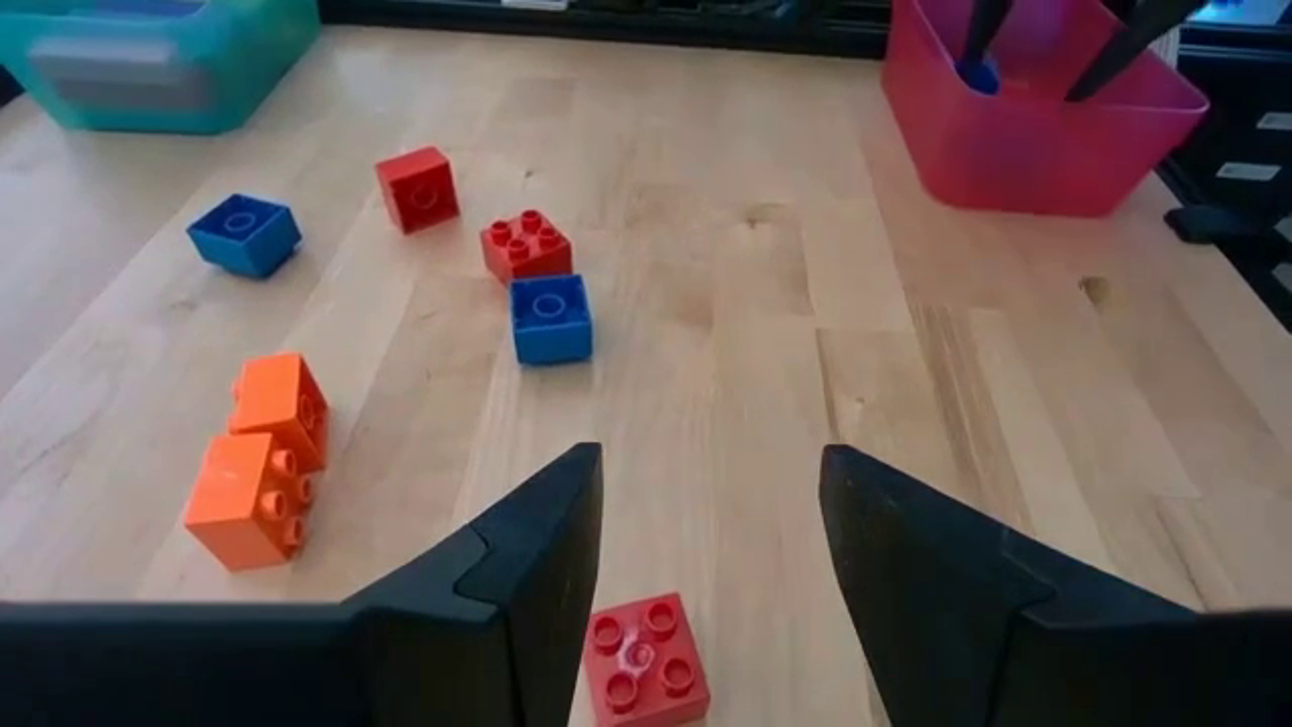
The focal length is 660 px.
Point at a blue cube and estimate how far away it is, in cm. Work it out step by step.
Pixel: (550, 318)
Endpoints: (546, 277), (557, 362)
Size in pixels = √((557 - 546)² + (362 - 277)²) = 86 px
Actual size ≈ 3.7 cm
Distance = focal length × actual size / size in pixels = 660 × 3.7 / 86 = 28.4 cm
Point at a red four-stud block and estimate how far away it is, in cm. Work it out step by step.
Pixel: (525, 245)
Endpoints: (482, 252), (568, 238)
Size in pixels = √((568 - 482)² + (252 - 238)²) = 87 px
Actual size ≈ 4.1 cm
Distance = focal length × actual size / size in pixels = 660 × 4.1 / 87 = 31.1 cm
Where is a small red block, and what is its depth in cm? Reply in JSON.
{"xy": [647, 657], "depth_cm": 18.3}
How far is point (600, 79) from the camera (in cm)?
46.0
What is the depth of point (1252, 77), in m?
0.489
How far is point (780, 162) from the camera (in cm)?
39.5
